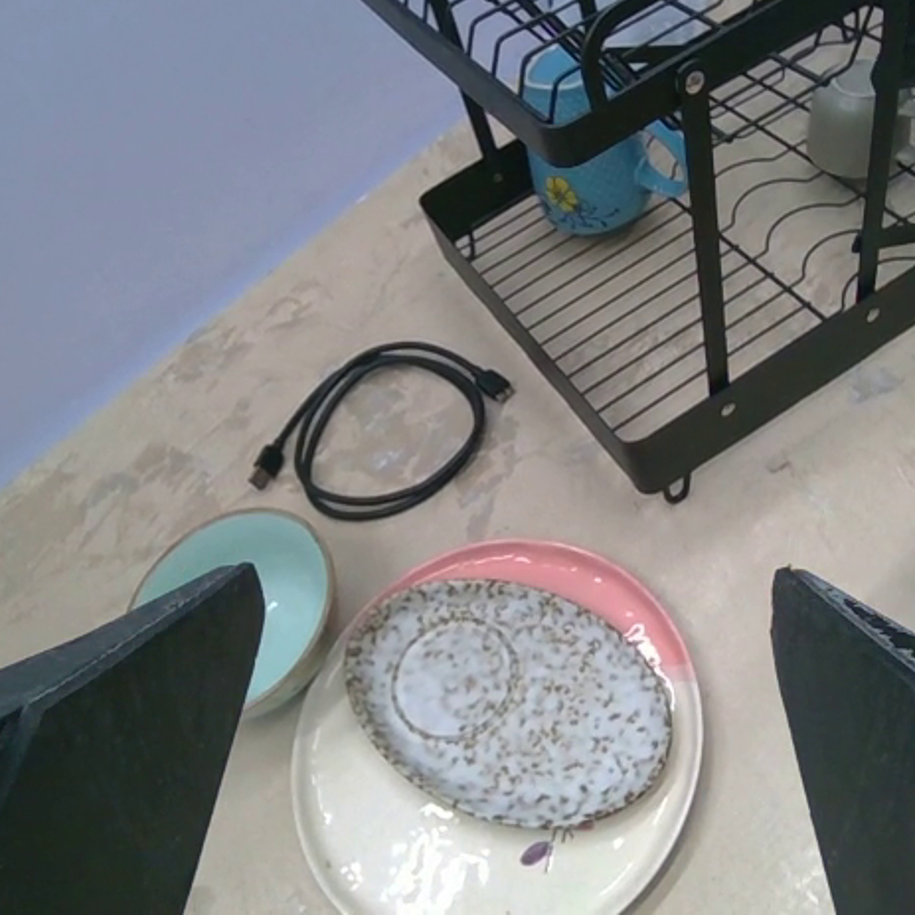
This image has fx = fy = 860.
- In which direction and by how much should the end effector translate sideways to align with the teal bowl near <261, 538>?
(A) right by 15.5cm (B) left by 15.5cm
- B
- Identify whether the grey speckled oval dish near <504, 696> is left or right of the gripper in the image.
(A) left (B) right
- A
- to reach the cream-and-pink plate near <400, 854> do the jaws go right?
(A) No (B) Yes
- A
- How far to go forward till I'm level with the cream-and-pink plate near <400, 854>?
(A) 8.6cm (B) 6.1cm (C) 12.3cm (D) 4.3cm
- D
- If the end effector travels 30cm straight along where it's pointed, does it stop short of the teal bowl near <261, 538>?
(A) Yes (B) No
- B
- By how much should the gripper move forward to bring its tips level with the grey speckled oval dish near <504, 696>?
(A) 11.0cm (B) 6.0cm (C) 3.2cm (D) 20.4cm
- A
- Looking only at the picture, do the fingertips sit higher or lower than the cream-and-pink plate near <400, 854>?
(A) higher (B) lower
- A
